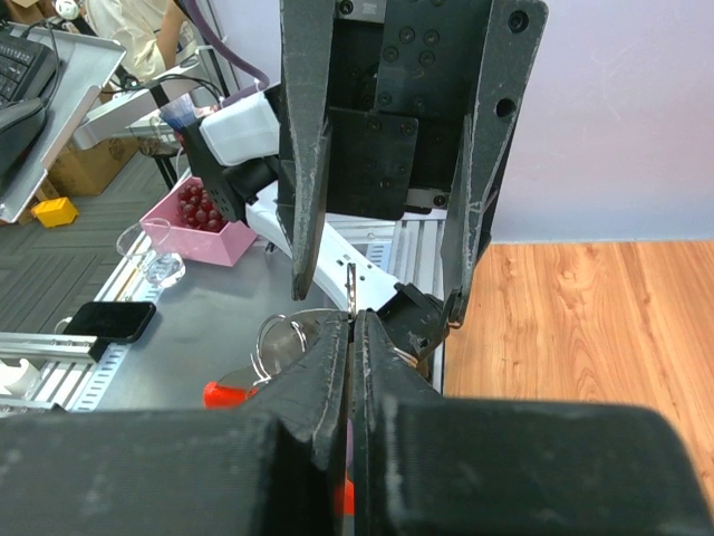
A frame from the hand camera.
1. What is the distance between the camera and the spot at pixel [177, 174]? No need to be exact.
170 cm.
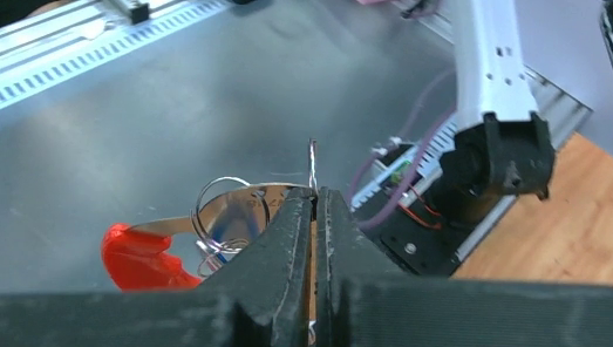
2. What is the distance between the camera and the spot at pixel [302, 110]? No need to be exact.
62 cm.
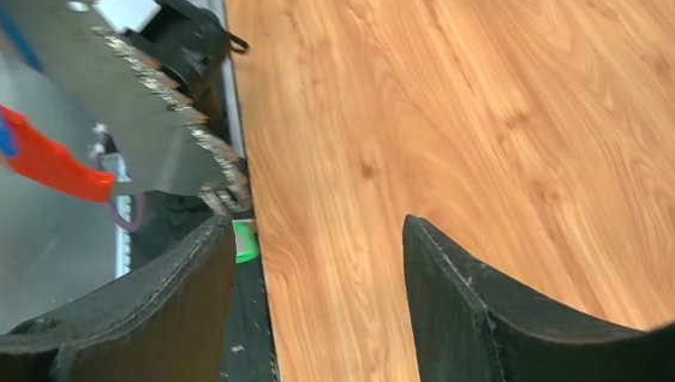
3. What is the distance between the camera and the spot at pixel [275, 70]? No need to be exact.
59 cm.
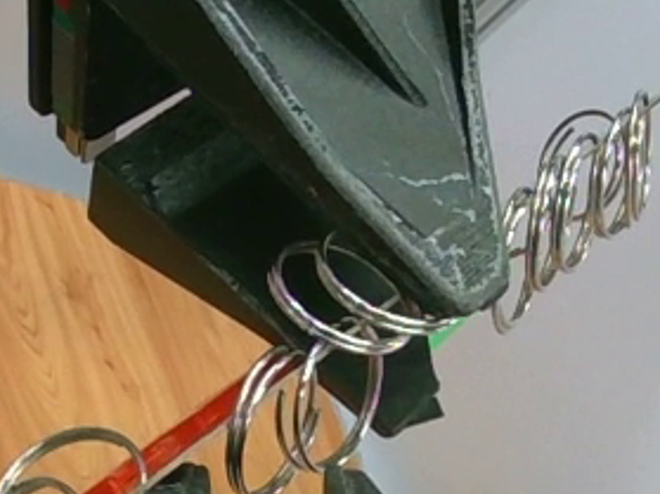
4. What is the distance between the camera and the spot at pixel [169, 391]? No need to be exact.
80 cm.
